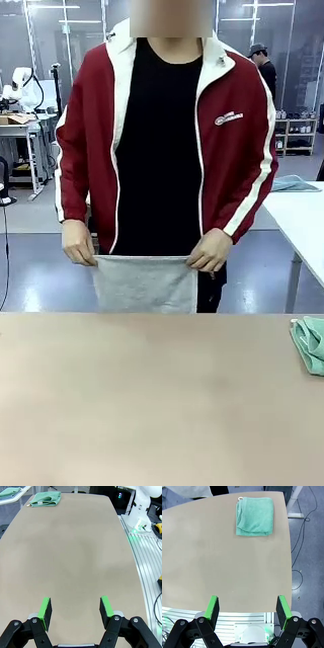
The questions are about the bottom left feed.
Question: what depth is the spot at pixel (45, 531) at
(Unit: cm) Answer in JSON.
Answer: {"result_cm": 52.3}

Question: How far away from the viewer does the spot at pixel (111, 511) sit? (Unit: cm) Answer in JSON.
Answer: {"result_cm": 68.0}

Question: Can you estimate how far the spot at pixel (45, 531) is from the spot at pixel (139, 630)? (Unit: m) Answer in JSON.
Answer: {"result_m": 0.532}

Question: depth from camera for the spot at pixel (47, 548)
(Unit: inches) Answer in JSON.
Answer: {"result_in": 18.2}

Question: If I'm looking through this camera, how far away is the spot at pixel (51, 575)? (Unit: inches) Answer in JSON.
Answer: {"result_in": 15.4}

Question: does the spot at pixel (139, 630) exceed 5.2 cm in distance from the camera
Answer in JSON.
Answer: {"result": true}

